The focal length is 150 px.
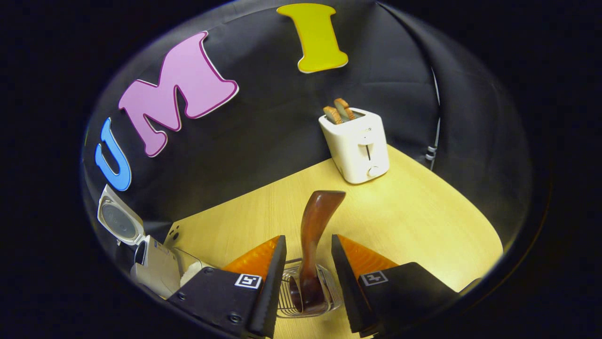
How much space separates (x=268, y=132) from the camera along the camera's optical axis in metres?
0.380

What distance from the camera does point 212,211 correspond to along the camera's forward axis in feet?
1.613

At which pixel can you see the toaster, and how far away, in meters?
[356,143], 0.268 meters

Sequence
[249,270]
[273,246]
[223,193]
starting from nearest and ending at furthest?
1. [249,270]
2. [273,246]
3. [223,193]

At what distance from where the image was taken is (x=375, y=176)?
1.048 feet

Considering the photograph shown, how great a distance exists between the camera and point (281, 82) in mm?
297

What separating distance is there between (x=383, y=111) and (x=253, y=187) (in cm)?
51.8

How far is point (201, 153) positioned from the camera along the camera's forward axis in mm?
349

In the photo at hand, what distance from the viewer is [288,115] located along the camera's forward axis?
1.194 ft

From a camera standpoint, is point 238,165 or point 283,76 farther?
point 238,165

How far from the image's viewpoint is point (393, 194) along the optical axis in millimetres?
274

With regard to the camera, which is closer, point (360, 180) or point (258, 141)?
point (360, 180)

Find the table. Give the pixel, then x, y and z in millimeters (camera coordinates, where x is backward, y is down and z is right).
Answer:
(423,221), at (-192, 97, 217)

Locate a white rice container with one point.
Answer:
[188, 275]

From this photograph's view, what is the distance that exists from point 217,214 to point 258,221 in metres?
0.218

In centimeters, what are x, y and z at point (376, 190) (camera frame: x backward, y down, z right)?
(-30.5, 4.2, 16.4)

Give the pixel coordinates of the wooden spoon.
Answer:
(314, 235)

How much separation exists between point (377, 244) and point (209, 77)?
49.9 cm

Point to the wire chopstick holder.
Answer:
[282,301]

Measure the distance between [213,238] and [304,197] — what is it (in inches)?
12.66

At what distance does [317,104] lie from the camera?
0.367 metres

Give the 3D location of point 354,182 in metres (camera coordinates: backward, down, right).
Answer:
(-0.338, 0.023, 0.124)
